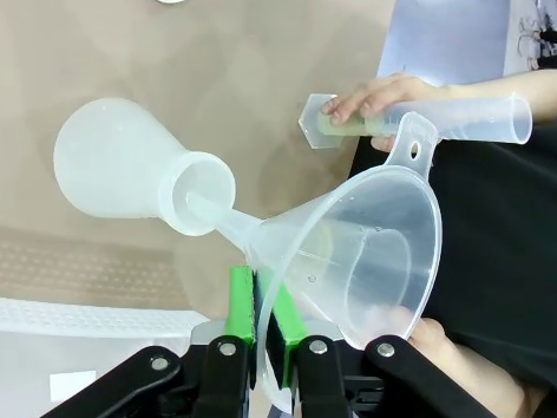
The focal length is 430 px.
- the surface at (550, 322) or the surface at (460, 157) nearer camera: The surface at (550, 322).
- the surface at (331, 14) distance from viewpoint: 49.6 cm.
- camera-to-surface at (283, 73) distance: 46.8 cm.
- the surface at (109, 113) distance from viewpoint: 31.6 cm.
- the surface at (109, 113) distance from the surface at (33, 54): 8.4 cm.
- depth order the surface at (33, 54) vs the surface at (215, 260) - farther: The surface at (215, 260).
